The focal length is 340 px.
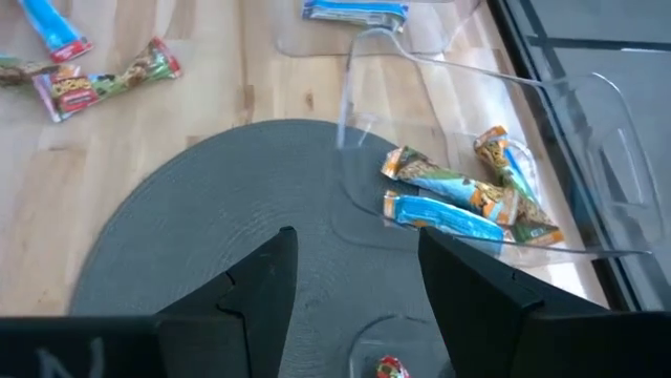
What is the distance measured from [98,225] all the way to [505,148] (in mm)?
399

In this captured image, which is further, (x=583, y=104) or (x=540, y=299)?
(x=583, y=104)

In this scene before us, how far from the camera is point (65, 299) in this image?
26.6 cm

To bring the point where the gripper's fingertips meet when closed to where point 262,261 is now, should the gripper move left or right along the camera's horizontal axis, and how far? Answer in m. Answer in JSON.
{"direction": "left", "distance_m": 0.027}

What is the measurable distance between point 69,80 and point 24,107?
0.05 m

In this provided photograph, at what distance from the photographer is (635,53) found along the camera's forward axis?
75.38 inches

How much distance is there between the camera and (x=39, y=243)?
280 millimetres

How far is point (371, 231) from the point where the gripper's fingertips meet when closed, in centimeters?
22.0

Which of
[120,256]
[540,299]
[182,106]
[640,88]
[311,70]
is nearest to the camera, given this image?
[540,299]

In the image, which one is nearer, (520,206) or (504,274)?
(504,274)

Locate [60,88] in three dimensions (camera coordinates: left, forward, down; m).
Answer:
(0.252, 0.312, -0.091)

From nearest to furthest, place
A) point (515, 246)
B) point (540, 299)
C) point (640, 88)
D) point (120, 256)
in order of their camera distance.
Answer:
1. point (540, 299)
2. point (120, 256)
3. point (515, 246)
4. point (640, 88)

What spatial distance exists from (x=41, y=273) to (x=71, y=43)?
0.23m

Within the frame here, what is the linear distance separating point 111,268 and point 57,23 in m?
0.26

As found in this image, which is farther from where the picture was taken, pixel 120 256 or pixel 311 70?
pixel 311 70

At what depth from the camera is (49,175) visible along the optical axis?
30.3cm

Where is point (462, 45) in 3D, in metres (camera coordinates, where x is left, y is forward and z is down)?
(-0.173, 0.456, -0.190)

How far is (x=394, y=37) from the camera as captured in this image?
428 mm

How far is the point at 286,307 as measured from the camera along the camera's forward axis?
0.09m

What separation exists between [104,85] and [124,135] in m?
0.05

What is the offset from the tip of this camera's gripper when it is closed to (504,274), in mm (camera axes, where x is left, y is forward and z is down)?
(-26, -37, 0)

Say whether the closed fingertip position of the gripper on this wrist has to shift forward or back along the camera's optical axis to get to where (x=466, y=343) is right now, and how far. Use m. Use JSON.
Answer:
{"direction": "back", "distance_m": 0.031}

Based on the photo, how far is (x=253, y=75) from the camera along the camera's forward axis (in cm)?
38.2

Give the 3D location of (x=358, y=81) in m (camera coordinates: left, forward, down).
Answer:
(-0.029, 0.402, -0.125)

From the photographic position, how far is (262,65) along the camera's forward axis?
1.280 ft

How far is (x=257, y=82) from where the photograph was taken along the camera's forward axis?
37.9 centimetres

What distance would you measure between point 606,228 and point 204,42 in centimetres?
47.8
